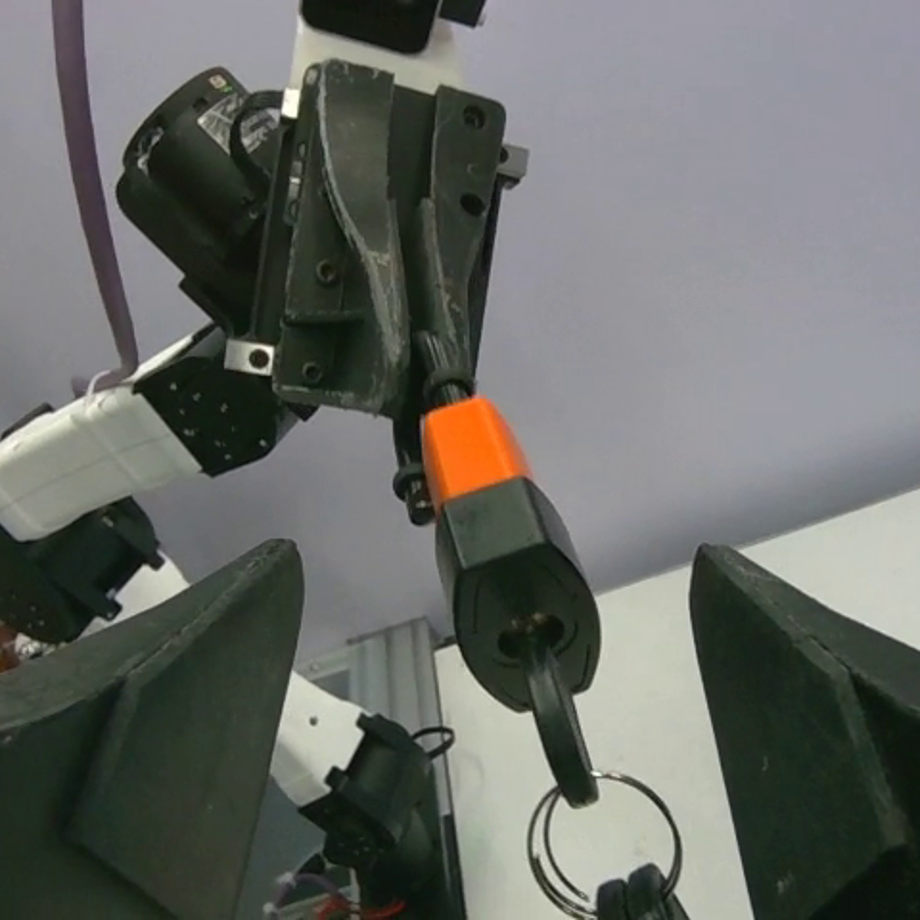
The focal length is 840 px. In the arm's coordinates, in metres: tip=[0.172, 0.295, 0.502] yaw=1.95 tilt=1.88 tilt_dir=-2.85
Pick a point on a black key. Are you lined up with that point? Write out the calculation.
Black key: at (562, 725)
Spot straight below the gripper: (494, 560)
Offset right in the image ≈ 0.010 m
Offset up in the image ≈ -0.037 m
Image right, in the arm's axes = (cos(yaw), sin(yaw)) = (cos(1.95), sin(1.95)) = (-0.370, 0.929)
Image up, in the arm's axes = (-sin(yaw), cos(yaw)) = (-0.929, -0.370)
Move = offset right × image right + offset up × image up = 0.010 × (-0.370, 0.929) + (-0.037) × (-0.929, -0.370) = (0.031, 0.023) m
Goal = tip + move = (0.172, 0.295) + (0.031, 0.023) = (0.203, 0.318) m
Distance to move = √(0.031² + 0.023²) = 0.039 m
Lined up (within 0.02 m)? 0.039 ≥ 0.02, so no
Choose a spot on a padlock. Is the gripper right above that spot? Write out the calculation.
Padlock: at (501, 547)
Spot straight below the gripper: (494, 560)
Offset right in the image ≈ 0.005 m
Offset up in the image ≈ -0.015 m
Image right, in the arm's axes = (cos(yaw), sin(yaw)) = (cos(1.95), sin(1.95)) = (-0.370, 0.929)
Image up, in the arm's axes = (-sin(yaw), cos(yaw)) = (-0.929, -0.370)
Move = offset right × image right + offset up × image up = 0.005 × (-0.370, 0.929) + (-0.015) × (-0.929, -0.370) = (0.012, 0.010) m
Goal = tip + move = (0.172, 0.295) + (0.012, 0.010) = (0.184, 0.305) m
Distance to move = √(0.012² + 0.010²) = 0.016 m
Lined up (within 0.02 m)? 0.016 < 0.02, so yes
